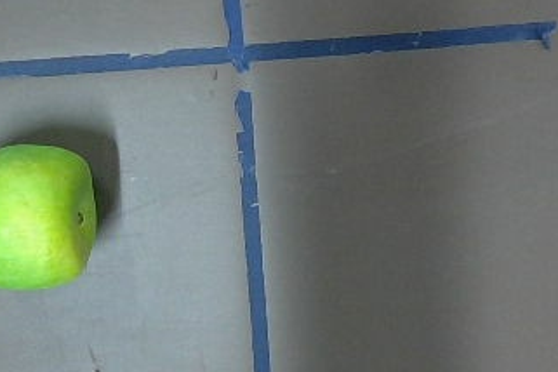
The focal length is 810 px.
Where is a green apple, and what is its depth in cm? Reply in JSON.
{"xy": [21, 202], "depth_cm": 41.3}
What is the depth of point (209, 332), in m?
0.500
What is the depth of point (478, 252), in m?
0.491
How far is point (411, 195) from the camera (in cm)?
48.4
